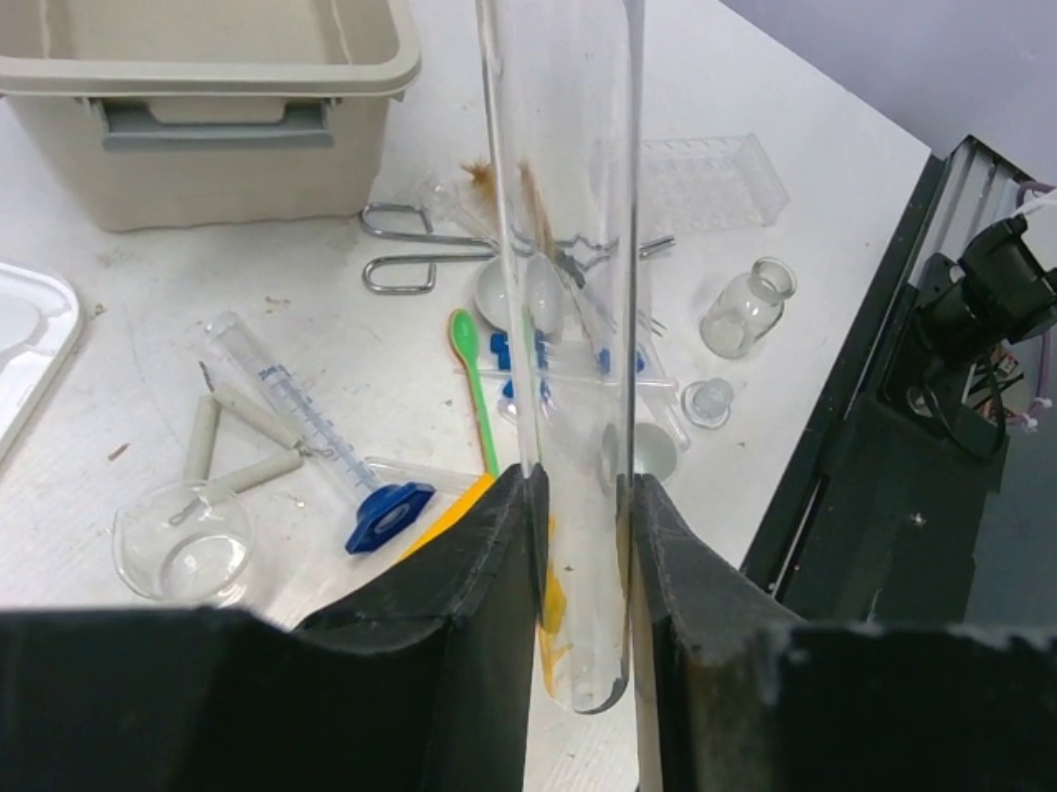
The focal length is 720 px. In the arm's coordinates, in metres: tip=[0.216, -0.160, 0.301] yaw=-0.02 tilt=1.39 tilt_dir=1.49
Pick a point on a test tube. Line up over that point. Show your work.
Test tube: pixel (564, 45)
Going straight down, the gripper lands at: (435, 669)
Offset right in the image ≈ -0.029 m, after correcting for the viewing angle (in raw pixels, the point is right of the landing spot)
Offset up in the image ≈ 0.010 m
Image right, in the arm's axes = (cos(yaw), sin(yaw)) = (cos(-0.02), sin(-0.02)) = (1.000, -0.020)
Image up, in the arm's axes = (-sin(yaw), cos(yaw)) = (0.020, 1.000)
Move = offset right * image right + offset up * image up = -0.029 * (1.000, -0.020) + 0.010 * (0.020, 1.000) = (-0.029, 0.011) m
Target = tip + move = (0.216, -0.160) + (-0.029, 0.011) = (0.187, -0.149) m
Length of the move = sqrt((-0.029)^2 + 0.011^2) = 0.031 m
Lined up to begin with (within 0.02 m)? 0.031 >= 0.02, so no
